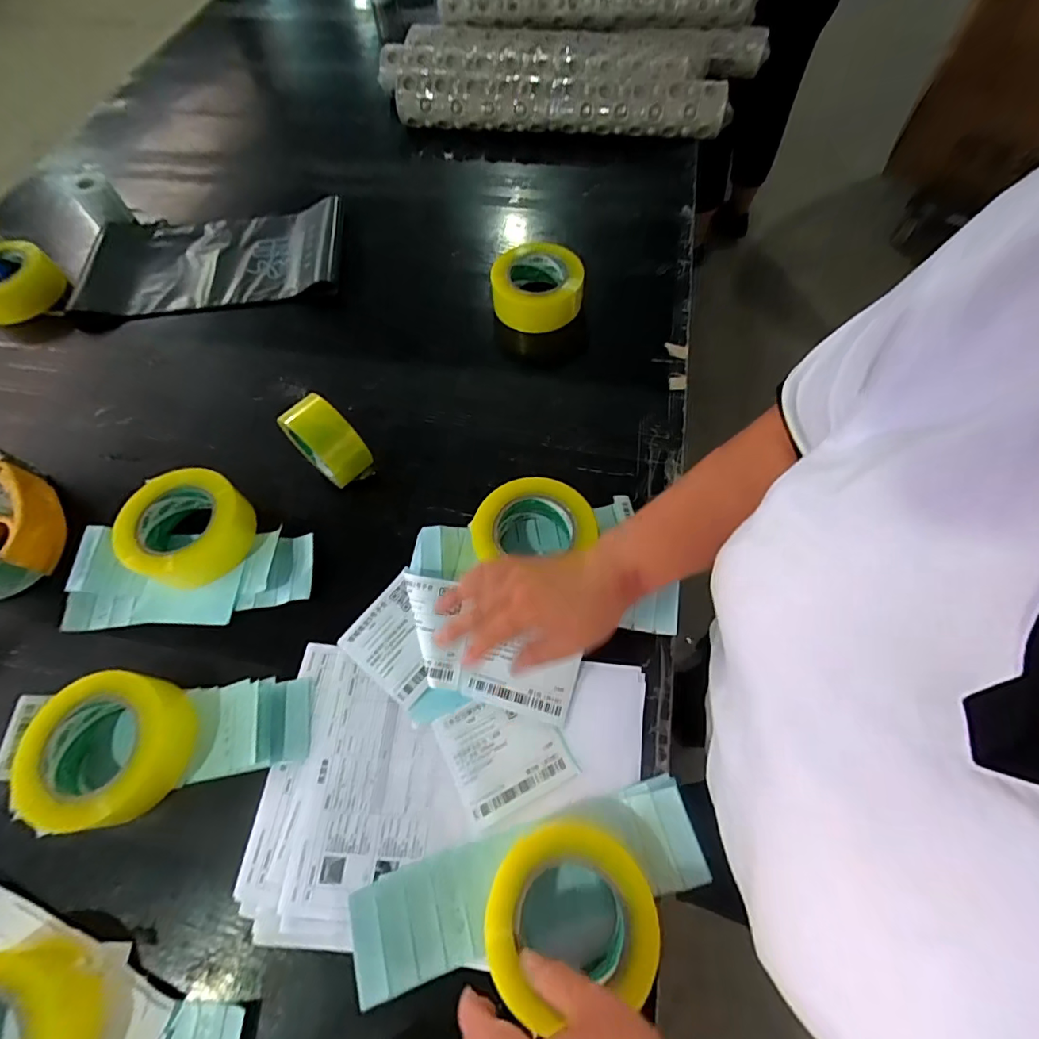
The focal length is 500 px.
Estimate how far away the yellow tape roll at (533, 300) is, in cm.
72.1
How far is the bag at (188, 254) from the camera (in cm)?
75.6
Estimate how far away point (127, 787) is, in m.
0.409
